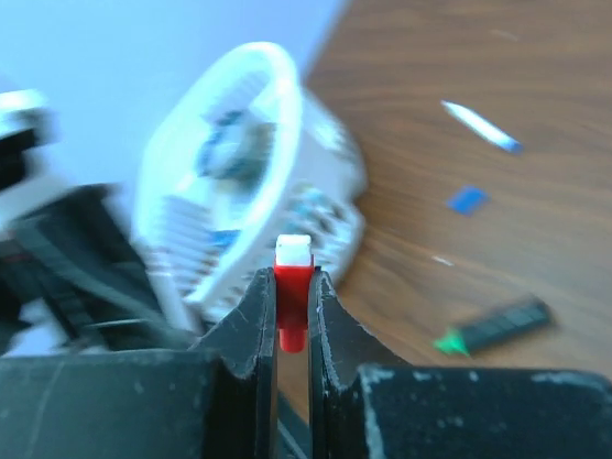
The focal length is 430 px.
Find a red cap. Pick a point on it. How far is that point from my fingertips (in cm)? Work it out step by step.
Where the fingertips would meet: at (294, 278), depth ~ 14.9 cm
Red cap: at (291, 285), depth ~ 13.1 cm
Forward = object depth - fingertip depth = 13.1 - 14.9 = -1.8 cm
Right of the fingertips ~ -0.1 cm
Down from the fingertips ~ 0.0 cm
Distance = sqrt(forward**2 + right**2 + down**2) = sqrt((-1.8)**2 + (-0.1)**2 + 0.0**2) = 1.8 cm
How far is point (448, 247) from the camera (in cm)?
43.7
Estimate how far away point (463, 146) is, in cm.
47.2
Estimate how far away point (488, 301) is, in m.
0.386
